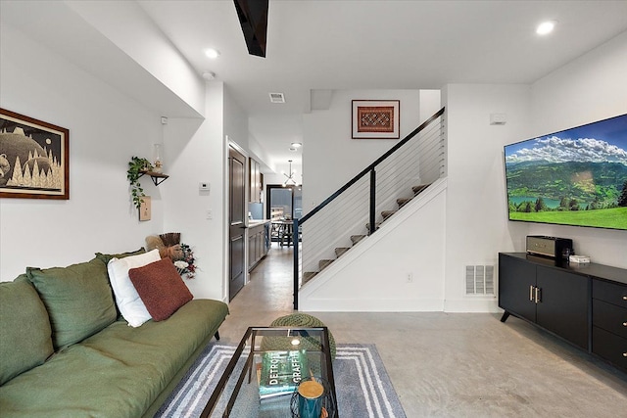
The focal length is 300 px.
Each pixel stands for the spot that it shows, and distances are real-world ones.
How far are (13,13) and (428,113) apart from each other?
504 cm

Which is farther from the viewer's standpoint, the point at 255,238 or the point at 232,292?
the point at 255,238

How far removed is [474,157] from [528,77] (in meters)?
1.04

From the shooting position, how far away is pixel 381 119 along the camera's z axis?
193 inches

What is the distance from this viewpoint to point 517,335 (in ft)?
9.89

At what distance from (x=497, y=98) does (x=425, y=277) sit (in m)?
2.33

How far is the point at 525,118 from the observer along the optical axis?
3639 millimetres

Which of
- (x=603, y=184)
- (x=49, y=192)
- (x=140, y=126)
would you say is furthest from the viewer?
(x=140, y=126)

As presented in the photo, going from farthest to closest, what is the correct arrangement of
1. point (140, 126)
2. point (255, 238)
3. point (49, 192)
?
point (255, 238) → point (140, 126) → point (49, 192)

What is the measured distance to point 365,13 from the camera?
2.31 m

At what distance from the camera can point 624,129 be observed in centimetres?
224

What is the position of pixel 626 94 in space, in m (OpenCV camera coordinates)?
(2.68, -0.98, 2.58)

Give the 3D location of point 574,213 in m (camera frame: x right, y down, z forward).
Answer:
(2.36, 0.04, 2.72)

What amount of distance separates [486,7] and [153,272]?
3207 millimetres

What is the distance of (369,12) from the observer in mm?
2301

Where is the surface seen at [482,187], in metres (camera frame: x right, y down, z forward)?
(2.05, -0.26, 3.65)

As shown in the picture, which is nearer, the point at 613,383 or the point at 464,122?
the point at 613,383

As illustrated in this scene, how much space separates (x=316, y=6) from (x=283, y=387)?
2516 mm

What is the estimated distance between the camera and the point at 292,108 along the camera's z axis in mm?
4559

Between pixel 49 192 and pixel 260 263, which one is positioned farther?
pixel 260 263

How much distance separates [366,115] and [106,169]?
3709mm

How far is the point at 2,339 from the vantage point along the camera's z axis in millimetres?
1409

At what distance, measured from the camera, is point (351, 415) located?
5.93 feet
